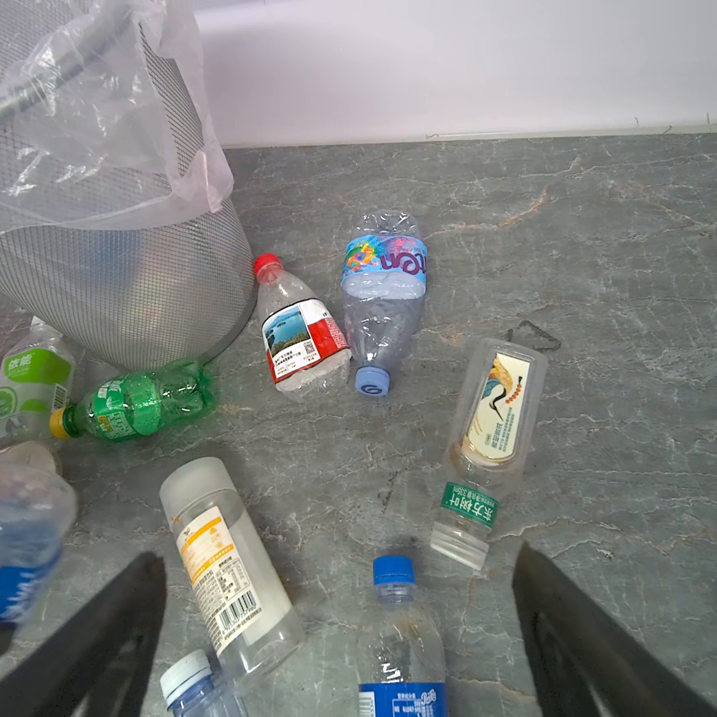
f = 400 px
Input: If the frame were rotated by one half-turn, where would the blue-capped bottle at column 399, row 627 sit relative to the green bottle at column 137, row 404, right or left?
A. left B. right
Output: A
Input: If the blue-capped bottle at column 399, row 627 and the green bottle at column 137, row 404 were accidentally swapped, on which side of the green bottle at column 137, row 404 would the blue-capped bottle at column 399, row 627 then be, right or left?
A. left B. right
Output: A
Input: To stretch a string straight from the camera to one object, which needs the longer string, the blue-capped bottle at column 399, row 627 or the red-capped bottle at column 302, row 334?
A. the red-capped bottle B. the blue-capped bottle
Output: A
